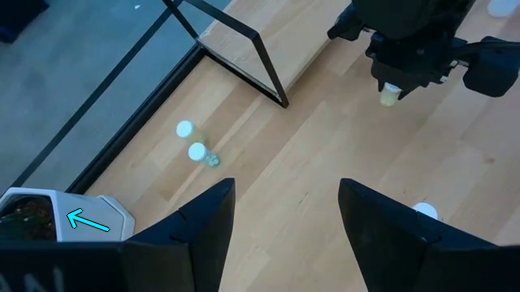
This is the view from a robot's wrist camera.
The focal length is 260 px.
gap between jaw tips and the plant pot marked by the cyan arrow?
0.348 meters.

